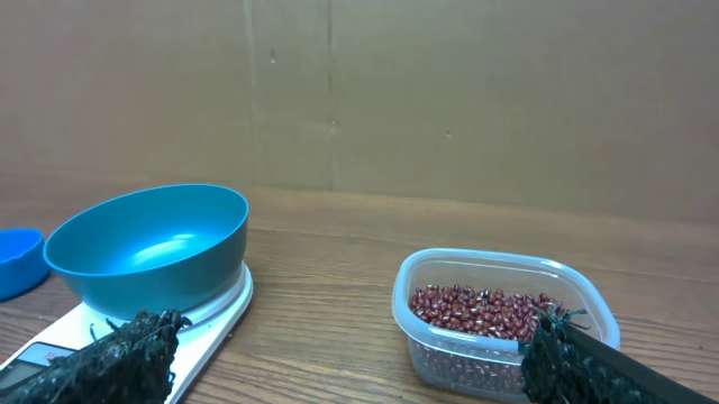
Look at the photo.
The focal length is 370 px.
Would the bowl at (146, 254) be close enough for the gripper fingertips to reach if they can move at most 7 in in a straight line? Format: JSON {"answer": false}
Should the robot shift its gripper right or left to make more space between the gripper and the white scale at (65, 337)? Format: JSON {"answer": "right"}
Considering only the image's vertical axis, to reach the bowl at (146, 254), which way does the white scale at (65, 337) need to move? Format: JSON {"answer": "up"}
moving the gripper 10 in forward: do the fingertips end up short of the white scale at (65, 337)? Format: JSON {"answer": false}
